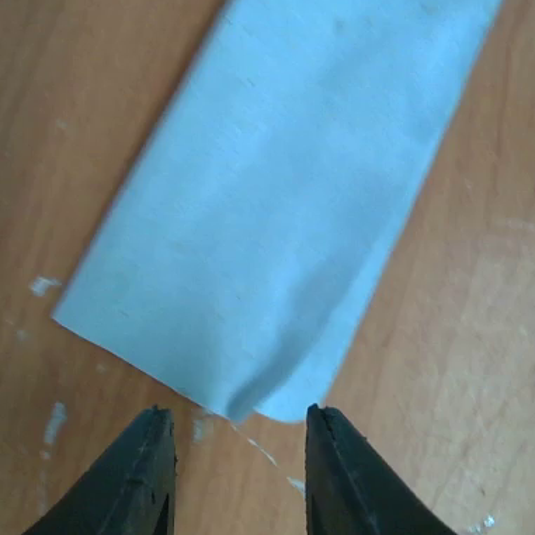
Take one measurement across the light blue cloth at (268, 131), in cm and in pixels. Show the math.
Actual size ≈ 6.7 cm
Endpoints: (181, 84), (411, 209)
Size in the image = √((411 - 181)² + (209 - 84)²) = 262 px
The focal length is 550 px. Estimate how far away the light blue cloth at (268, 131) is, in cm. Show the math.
Distance from the camera = focal length · actual size / size in the image = 550 · 6.7 / 262 = 14.1 cm
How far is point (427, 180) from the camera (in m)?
0.144
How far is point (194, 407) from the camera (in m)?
0.139
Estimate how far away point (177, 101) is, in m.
0.138
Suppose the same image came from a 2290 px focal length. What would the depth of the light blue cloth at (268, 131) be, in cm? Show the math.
Distance from the camera = focal length · actual size / size in the image = 2290 · 6.7 / 262 = 58.6 cm
